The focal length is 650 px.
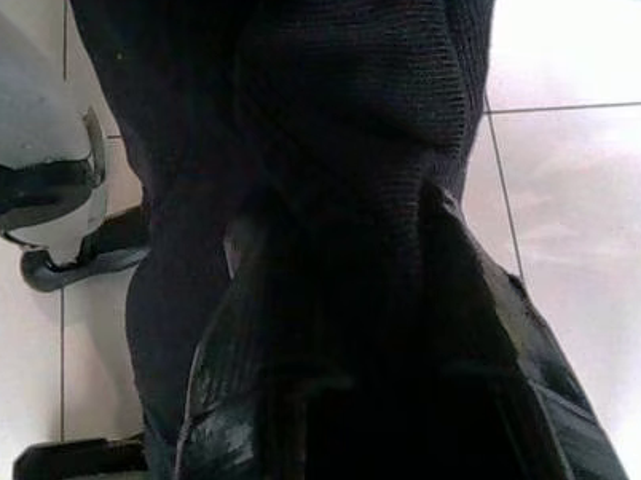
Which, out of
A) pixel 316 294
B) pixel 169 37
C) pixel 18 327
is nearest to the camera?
pixel 316 294

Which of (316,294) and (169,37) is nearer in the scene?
(316,294)

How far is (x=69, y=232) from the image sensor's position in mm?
543

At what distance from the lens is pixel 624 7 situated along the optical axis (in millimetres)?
916

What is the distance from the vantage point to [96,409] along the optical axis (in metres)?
0.729

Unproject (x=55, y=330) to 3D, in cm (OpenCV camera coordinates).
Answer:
(-31.2, 10.7, 74.5)

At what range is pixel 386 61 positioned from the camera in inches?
2.80

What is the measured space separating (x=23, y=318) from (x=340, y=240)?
2.516 ft

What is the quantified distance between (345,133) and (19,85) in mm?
319

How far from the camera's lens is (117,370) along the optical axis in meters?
0.741

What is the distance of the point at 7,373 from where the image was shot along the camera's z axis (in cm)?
73.0

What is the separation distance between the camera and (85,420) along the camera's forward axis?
28.57 inches

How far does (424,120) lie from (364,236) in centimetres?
1.6

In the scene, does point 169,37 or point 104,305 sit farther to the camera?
point 104,305

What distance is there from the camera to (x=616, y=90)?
883 millimetres

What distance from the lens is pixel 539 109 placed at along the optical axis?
870 mm

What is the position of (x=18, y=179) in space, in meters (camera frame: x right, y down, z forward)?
(-0.202, -0.040, 0.419)

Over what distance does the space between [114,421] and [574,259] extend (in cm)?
59.6

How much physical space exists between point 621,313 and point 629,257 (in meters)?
0.074

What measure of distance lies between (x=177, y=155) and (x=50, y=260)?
0.656 m

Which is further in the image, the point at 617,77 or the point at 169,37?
the point at 617,77

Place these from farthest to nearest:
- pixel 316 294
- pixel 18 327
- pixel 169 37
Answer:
pixel 18 327 → pixel 169 37 → pixel 316 294

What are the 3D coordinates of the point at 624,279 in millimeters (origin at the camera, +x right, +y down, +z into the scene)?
(384, 50, 817)
